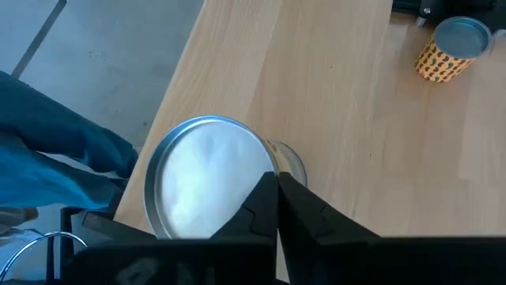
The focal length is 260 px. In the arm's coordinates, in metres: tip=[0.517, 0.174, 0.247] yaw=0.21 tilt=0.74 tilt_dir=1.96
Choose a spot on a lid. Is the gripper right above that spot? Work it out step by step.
Lid: pixel (207, 176)
Where the gripper would land: (288, 208)
Offset right in the picture ≈ -0.035 m
Offset up in the picture ≈ 0.007 m
Picture right, in the arm's axes = (cos(yaw), sin(yaw)) = (cos(0.21), sin(0.21)) = (0.978, 0.208)
Picture up, in the arm's axes = (-sin(yaw), cos(yaw)) = (-0.208, 0.978)
Move = offset right × picture right + offset up × picture up = -0.035 × (0.978, 0.208) + 0.007 × (-0.208, 0.978) = (-0.036, 0.000) m
Target = tip + move = (0.517, 0.174) + (-0.036, 0.000) = (0.481, 0.174) m
Distance to move = √((-0.036)² + 0.000²) = 0.036 m
Lined up (within 0.02 m)? 0.036 ≥ 0.02, so no
